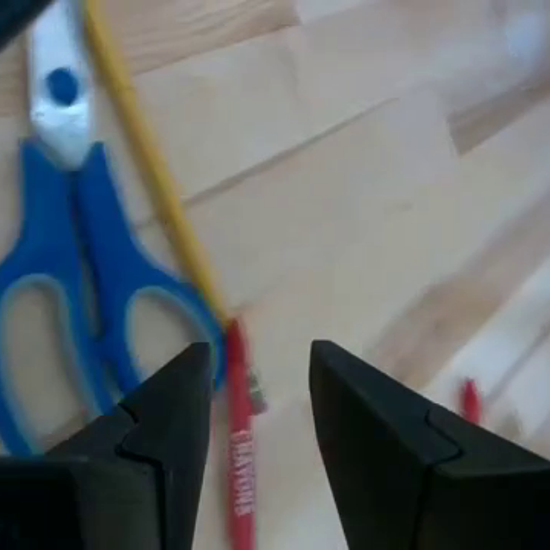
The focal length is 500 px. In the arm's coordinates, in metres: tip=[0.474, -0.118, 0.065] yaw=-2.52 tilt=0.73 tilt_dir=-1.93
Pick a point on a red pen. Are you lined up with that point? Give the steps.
Red pen: at (240, 433)
Spot straight below the gripper: (135, 345)
Offset right in the picture ≈ 0.042 m
Offset up in the picture ≈ -0.034 m
Picture right, in the arm's axes = (cos(yaw), sin(yaw)) = (cos(-2.52), sin(-2.52)) = (-0.813, -0.582)
Picture up, in the arm's axes = (-sin(yaw), cos(yaw)) = (0.582, -0.813)
Move = offset right × picture right + offset up × picture up = 0.042 × (-0.813, -0.582) + (-0.034) × (0.582, -0.813) = (-0.054, 0.003) m
Goal = tip + move = (0.474, -0.118) + (-0.054, 0.003) = (0.420, -0.115) m
Distance to move = √((-0.054)² + 0.003²) = 0.054 m
Lined up (within 0.02 m)? 0.054 ≥ 0.02, so no
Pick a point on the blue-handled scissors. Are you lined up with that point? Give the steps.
Blue-handled scissors: at (77, 291)
Spot straight below the gripper: (135, 345)
Offset right in the picture ≈ -0.019 m
Offset up in the picture ≈ 0.018 m
Picture right, in the arm's axes = (cos(yaw), sin(yaw)) = (cos(-2.52), sin(-2.52)) = (-0.813, -0.582)
Picture up, in the arm's axes = (-sin(yaw), cos(yaw)) = (0.582, -0.813)
Move = offset right × picture right + offset up × picture up = -0.019 × (-0.813, -0.582) + 0.018 × (0.582, -0.813) = (0.026, -0.004) m
Goal = tip + move = (0.474, -0.118) + (0.026, -0.004) = (0.500, -0.122) m
Distance to move = √(0.026² + (-0.004)²) = 0.026 m
Lined up (within 0.02 m)? 0.026 ≥ 0.02, so no
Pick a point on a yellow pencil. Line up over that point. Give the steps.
Yellow pencil: at (152, 181)
Spot straight below the gripper: (135, 345)
Offset right in the picture ≈ 0.006 m
Offset up in the picture ≈ 0.055 m
Picture right, in the arm's axes = (cos(yaw), sin(yaw)) = (cos(-2.52), sin(-2.52)) = (-0.813, -0.582)
Picture up, in the arm's axes = (-sin(yaw), cos(yaw)) = (0.582, -0.813)
Move = offset right × picture right + offset up × picture up = 0.006 × (-0.813, -0.582) + 0.055 × (0.582, -0.813) = (0.027, -0.048) m
Goal = tip + move = (0.474, -0.118) + (0.027, -0.048) = (0.501, -0.166) m
Distance to move = √(0.027² + (-0.048)²) = 0.055 m
Lined up before moving (within 0.02 m)? 0.055 ≥ 0.02, so no
